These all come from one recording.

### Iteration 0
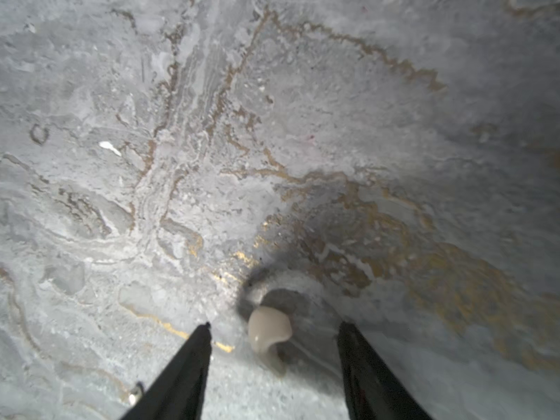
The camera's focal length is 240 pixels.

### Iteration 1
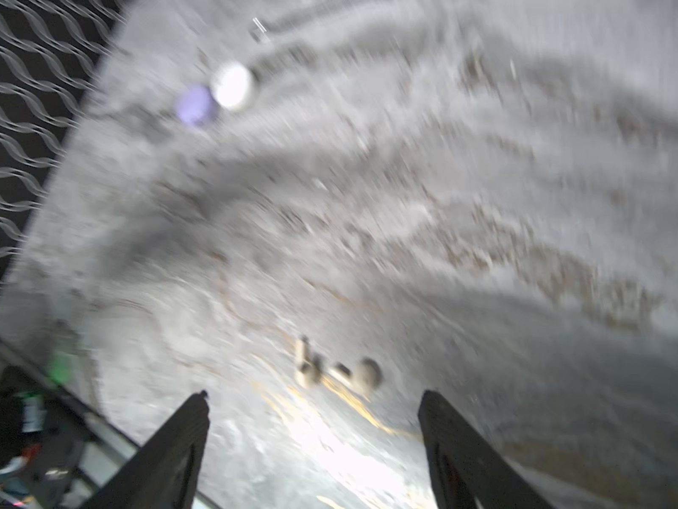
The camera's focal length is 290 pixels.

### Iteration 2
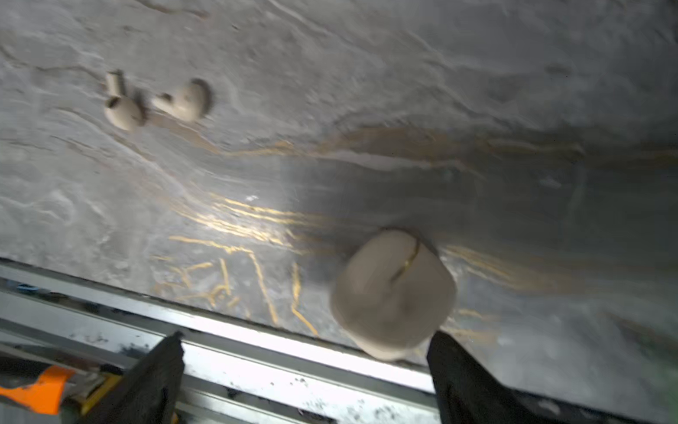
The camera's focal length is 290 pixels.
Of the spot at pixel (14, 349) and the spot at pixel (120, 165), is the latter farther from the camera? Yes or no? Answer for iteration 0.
no

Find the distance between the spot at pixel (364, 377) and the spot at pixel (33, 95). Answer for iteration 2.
around 0.249 m

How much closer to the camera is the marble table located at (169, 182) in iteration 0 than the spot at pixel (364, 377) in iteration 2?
0.056 m

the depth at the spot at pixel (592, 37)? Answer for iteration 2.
around 0.123 m

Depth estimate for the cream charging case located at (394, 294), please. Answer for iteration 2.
around 0.129 m

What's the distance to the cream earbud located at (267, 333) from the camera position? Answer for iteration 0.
around 0.094 m

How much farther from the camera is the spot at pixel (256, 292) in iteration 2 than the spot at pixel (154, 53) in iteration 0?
0.054 m

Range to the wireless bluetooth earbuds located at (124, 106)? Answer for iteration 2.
around 0.135 m

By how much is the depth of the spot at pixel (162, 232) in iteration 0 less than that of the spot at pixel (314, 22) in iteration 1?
0.186 m

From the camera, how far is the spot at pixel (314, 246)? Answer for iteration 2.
around 0.154 m

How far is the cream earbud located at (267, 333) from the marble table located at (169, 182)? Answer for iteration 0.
around 0.079 m

